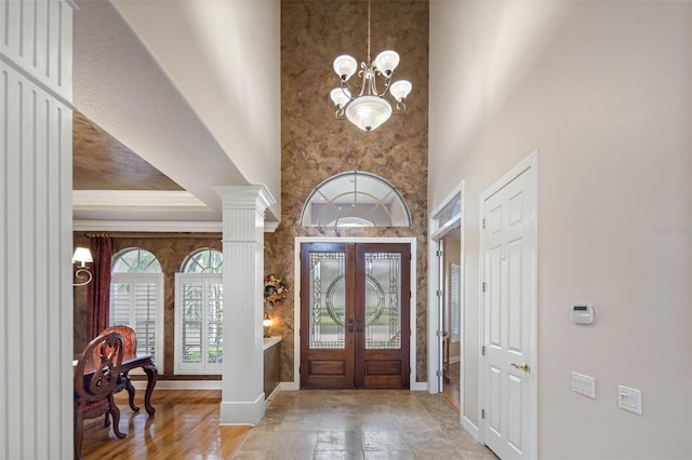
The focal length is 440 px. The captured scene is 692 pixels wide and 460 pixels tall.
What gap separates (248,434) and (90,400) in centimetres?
153

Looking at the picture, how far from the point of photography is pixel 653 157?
6.13 feet

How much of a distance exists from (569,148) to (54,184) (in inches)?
101

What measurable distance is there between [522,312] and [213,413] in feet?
13.3

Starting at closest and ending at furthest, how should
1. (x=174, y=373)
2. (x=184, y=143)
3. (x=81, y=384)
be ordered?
1. (x=184, y=143)
2. (x=81, y=384)
3. (x=174, y=373)

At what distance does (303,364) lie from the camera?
268 inches

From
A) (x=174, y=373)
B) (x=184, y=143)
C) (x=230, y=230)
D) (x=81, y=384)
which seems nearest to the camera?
(x=184, y=143)

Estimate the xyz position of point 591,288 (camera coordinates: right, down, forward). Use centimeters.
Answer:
(130, 31, 234)

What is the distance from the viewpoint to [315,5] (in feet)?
23.5

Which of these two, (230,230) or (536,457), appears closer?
(536,457)

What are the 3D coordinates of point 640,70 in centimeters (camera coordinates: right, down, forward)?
(131, -71, 197)

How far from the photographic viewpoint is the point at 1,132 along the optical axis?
1170mm

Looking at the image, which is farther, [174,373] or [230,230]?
[174,373]

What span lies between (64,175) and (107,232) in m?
6.11

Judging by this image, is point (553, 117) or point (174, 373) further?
point (174, 373)

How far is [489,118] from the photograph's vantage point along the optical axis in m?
4.08

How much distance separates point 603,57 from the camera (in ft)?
7.44

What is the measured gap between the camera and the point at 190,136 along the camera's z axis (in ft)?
9.95

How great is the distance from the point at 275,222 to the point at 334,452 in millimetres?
3564

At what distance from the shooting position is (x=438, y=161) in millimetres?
6312

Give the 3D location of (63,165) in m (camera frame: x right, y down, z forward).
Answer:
(-0.90, -0.21, 1.41)

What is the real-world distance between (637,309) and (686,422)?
0.47 meters

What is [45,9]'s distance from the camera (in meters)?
1.34
